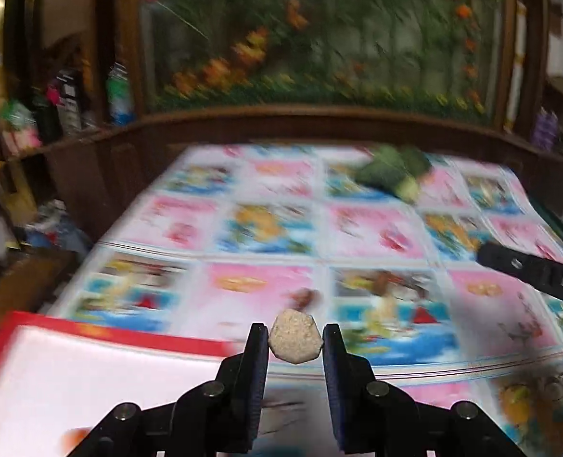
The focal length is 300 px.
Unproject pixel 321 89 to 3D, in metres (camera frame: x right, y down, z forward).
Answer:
(0.177, -0.647, 1.258)

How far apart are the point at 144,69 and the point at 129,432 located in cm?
155.3

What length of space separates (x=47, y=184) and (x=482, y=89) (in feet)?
8.862

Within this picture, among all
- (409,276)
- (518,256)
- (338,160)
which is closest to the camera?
(518,256)

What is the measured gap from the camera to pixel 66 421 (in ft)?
0.516

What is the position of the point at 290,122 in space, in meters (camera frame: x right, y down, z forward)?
(0.038, -0.464, 1.247)

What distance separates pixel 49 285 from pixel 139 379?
75.3 cm

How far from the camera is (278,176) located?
54.7 cm

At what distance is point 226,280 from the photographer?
323 millimetres

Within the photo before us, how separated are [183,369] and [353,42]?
1382mm

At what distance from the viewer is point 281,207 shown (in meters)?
0.457

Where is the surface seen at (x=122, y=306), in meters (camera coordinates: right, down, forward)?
(-0.175, 0.081, 0.283)

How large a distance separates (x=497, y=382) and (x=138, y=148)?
1568 millimetres

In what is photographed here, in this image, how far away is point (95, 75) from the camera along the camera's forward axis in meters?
1.147

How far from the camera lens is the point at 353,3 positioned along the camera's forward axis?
1.010 meters

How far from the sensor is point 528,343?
22.0cm

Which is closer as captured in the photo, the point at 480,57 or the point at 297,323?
the point at 297,323

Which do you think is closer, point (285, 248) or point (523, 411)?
point (523, 411)

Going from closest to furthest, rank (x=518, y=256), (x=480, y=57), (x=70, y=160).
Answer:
(x=518, y=256), (x=480, y=57), (x=70, y=160)

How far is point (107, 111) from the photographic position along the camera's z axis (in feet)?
4.141

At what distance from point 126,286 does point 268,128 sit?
1095 millimetres

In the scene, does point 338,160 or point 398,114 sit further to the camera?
point 398,114

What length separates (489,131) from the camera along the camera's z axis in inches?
45.42
